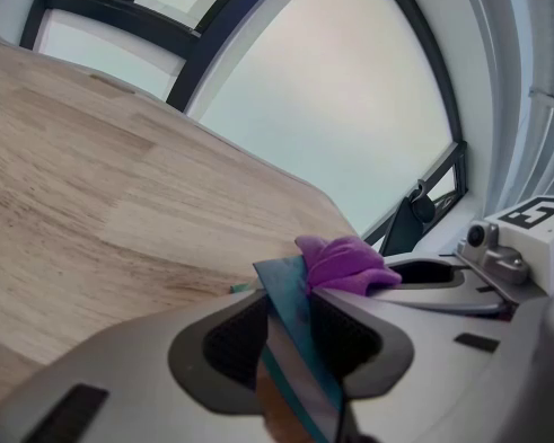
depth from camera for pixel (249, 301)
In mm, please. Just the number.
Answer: 95
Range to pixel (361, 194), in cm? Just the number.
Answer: 108.8
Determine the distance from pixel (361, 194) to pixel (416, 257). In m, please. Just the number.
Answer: 1.091
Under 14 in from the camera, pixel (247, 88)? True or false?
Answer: false
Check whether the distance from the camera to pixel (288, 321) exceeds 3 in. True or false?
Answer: true
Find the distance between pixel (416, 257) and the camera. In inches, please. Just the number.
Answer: 4.9
